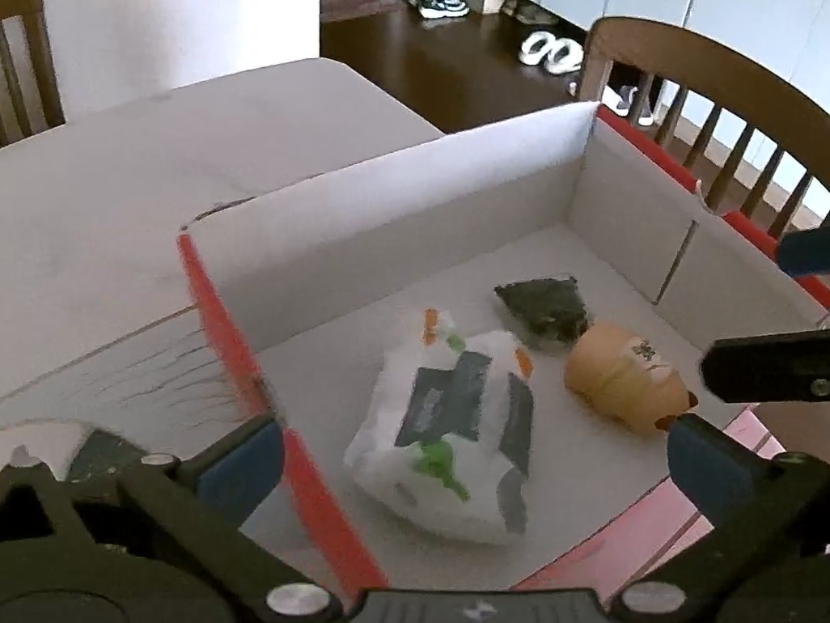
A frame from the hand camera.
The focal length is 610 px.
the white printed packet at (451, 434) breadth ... 3 inches
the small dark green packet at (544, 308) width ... 2 inches
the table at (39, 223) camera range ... 15 inches
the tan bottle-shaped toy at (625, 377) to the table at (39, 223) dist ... 17 inches
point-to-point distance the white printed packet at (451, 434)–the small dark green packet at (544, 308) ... 5 inches
